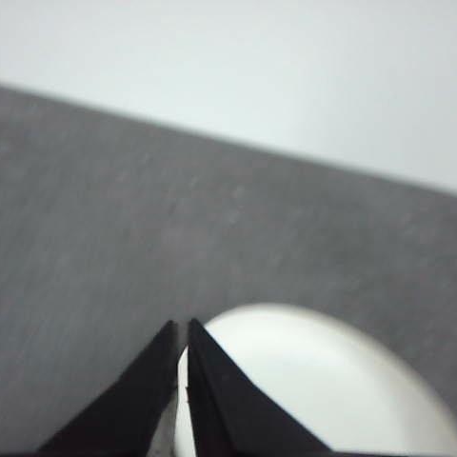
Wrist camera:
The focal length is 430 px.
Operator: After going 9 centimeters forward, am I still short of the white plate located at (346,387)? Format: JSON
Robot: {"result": true}
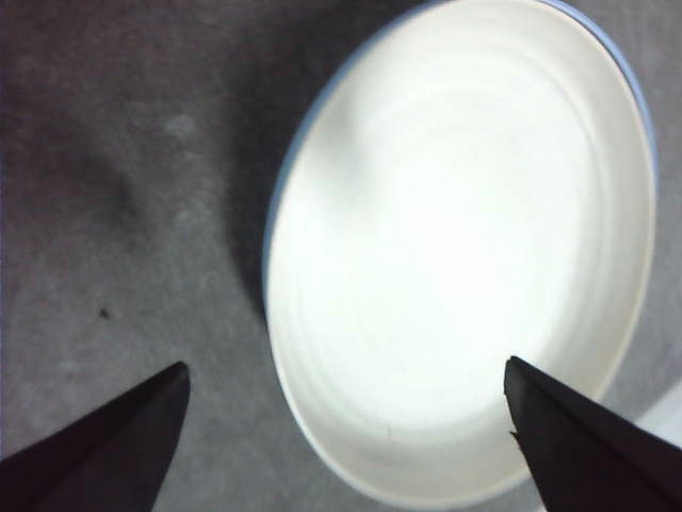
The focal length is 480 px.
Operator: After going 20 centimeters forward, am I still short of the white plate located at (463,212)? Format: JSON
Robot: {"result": false}
